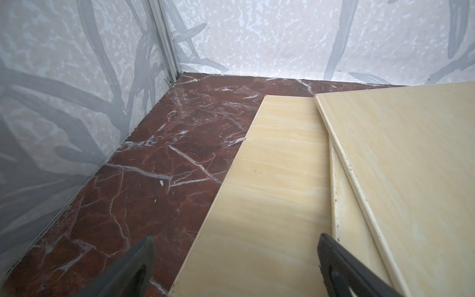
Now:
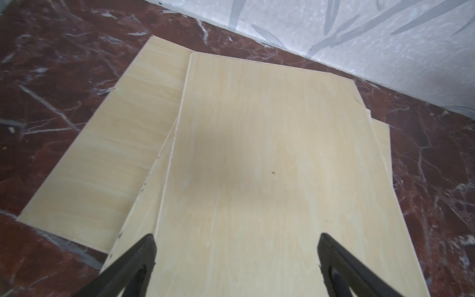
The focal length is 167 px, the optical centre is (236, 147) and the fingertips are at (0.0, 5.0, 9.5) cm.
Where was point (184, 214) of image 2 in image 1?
out of view
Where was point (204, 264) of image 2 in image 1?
out of view
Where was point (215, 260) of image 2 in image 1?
out of view
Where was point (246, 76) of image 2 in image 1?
[395, 100]
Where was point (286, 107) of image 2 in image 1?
out of view
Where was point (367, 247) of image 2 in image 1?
out of view
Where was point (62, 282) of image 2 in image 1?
out of view
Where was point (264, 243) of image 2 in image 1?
out of view
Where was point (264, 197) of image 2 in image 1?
out of view
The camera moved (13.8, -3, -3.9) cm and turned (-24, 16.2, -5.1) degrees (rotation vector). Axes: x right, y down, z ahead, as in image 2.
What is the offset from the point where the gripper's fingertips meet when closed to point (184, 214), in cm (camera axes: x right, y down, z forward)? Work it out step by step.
Match in image 1: out of view, so can't triangulate
Depth by eye ≈ 18.5 cm
Right of the camera ≈ -5.8 cm
Down from the camera ≈ 6.9 cm
Offset = (right, down, depth) − fingertips = (-5.8, 6.9, 18.5) − (0.0, 5.0, 9.5) = (-5.8, 1.9, 9.0) cm
Would the fingertips close on that exact spot? no
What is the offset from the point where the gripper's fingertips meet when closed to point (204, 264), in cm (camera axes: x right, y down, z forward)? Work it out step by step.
Match in image 1: out of view, so can't triangulate
Depth by eye ≈ 17.1 cm
Right of the camera ≈ -3.3 cm
Down from the camera ≈ 11.2 cm
Offset = (right, down, depth) − fingertips = (-3.3, 11.2, 17.1) − (0.0, 5.0, 9.5) = (-3.3, 6.2, 7.6) cm
Would the fingertips close on that exact spot? no
